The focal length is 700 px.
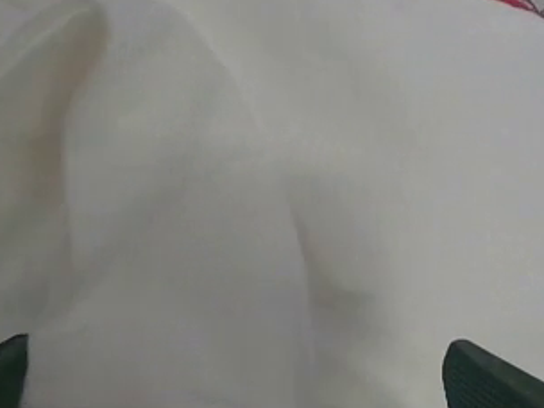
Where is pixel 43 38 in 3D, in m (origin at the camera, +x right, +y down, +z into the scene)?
(-0.043, -0.031, 0.133)

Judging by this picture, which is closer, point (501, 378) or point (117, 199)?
point (501, 378)

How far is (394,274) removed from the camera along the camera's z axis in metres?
0.18

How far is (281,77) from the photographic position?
0.15 m

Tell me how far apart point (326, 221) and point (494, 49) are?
0.06 m

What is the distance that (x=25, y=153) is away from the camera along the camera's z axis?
0.14 metres

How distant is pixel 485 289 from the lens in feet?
0.63

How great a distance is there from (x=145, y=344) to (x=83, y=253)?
2.4cm

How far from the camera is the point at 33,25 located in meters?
0.13

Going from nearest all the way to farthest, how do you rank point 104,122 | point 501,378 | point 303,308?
point 501,378, point 104,122, point 303,308

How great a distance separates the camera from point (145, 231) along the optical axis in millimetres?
143

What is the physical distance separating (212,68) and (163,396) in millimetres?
69

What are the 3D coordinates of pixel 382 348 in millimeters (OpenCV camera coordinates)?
(28, 37, 177)

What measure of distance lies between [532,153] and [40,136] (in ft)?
0.41

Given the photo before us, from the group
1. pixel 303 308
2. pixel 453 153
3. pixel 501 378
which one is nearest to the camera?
pixel 501 378

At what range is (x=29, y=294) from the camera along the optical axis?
0.14 m

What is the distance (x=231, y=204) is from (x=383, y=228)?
1.76 inches

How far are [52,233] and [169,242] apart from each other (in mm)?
24

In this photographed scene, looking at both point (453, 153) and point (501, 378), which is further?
point (453, 153)

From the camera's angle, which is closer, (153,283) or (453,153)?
(153,283)

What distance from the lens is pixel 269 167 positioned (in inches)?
5.91

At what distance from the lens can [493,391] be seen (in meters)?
0.12

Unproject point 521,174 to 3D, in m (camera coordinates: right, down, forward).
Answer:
(0.066, -0.007, 0.189)
